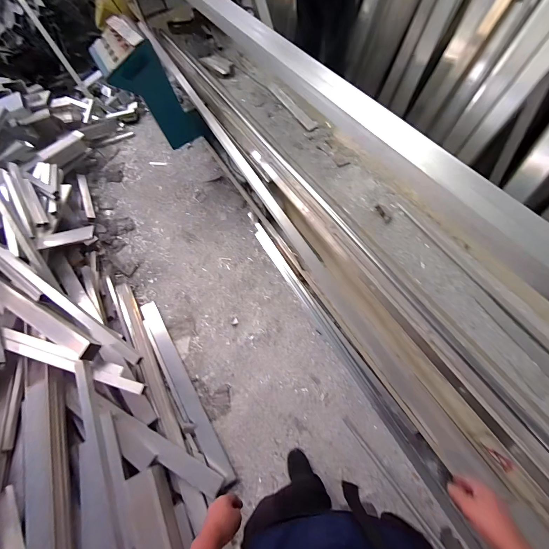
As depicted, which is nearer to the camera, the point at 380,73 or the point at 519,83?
the point at 519,83

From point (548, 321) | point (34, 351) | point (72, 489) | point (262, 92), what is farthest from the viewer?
point (262, 92)

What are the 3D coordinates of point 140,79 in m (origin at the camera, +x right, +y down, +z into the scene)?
(-0.679, -0.985, 1.416)

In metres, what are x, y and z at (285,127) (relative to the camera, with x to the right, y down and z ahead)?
(0.058, -0.777, 1.482)

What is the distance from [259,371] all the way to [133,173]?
181.1cm

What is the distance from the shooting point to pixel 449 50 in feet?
4.761

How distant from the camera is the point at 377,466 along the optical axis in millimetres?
1222

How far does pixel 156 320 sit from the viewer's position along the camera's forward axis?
161.3cm

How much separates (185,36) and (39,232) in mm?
1633

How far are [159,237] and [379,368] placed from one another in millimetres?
1560

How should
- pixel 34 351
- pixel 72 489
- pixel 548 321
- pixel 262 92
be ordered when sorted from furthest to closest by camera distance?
1. pixel 262 92
2. pixel 34 351
3. pixel 72 489
4. pixel 548 321

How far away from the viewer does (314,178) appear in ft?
4.209

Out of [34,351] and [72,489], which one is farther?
[34,351]

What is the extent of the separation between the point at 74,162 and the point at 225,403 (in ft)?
6.964

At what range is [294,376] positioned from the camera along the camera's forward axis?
1416mm

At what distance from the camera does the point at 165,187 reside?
2.098m

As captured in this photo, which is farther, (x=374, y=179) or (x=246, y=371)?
(x=246, y=371)

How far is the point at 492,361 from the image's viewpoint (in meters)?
0.868

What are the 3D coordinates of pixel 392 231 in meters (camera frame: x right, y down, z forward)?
(0.485, -0.178, 1.149)

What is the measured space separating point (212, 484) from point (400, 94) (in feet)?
7.556

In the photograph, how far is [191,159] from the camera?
7.153ft

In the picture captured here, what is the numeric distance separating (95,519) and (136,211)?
5.643ft

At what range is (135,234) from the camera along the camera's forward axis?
1932mm
